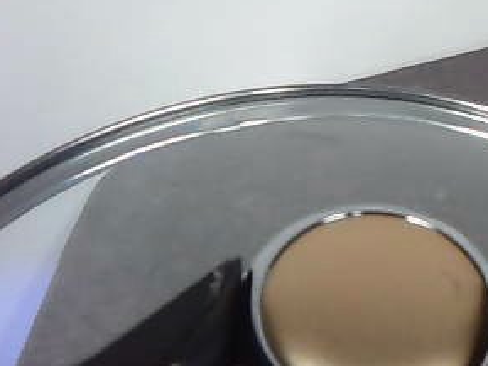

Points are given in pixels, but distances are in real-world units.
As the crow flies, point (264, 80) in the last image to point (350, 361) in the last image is 744 millimeters.
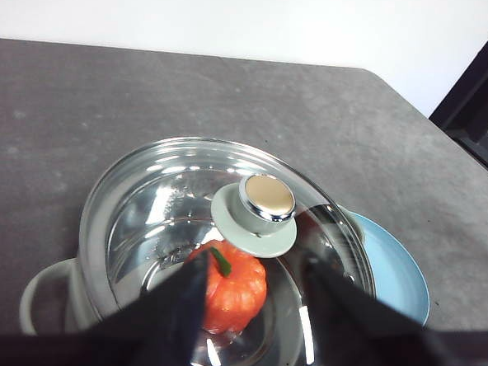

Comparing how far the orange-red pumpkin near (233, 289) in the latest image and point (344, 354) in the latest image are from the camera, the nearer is point (344, 354) in the latest image.
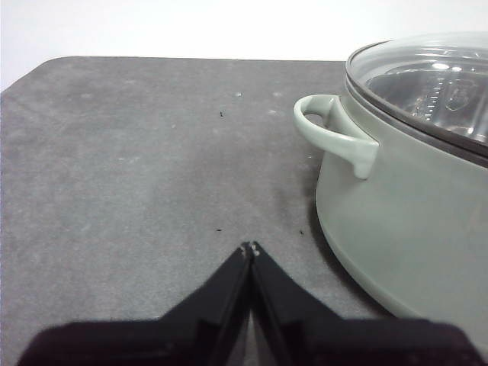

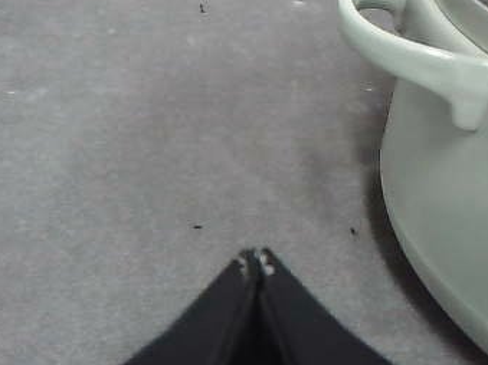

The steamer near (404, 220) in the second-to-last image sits 193 millimeters from the camera.
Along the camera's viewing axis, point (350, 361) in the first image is 112 millimeters out.
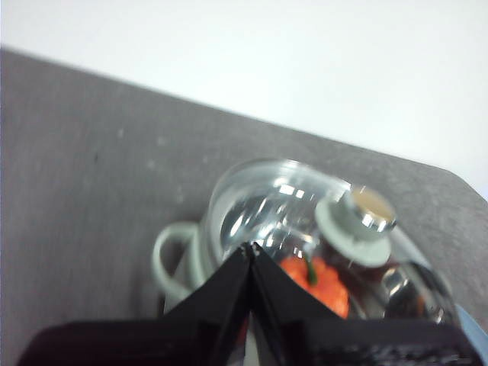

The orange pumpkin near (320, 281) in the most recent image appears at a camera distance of 329 millimeters.
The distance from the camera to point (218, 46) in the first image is 819 millimeters.
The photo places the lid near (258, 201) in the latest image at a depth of 370 millimeters.
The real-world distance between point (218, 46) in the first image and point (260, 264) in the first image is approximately 712 millimeters.
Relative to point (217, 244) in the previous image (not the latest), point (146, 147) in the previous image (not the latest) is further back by 55 millimeters.
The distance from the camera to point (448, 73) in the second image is 1347 millimeters.
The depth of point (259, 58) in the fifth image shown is 757 millimeters.
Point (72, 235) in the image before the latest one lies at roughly 308 millimeters from the camera.
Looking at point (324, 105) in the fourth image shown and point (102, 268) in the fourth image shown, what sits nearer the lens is point (102, 268) in the fourth image shown.
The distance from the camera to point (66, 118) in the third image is 481 millimeters.
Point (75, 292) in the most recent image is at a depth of 340 millimeters.
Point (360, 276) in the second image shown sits 334 millimeters from the camera.
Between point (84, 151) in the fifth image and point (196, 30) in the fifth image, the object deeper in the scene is point (196, 30) in the fifth image.
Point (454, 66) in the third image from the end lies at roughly 315 millimeters from the camera.
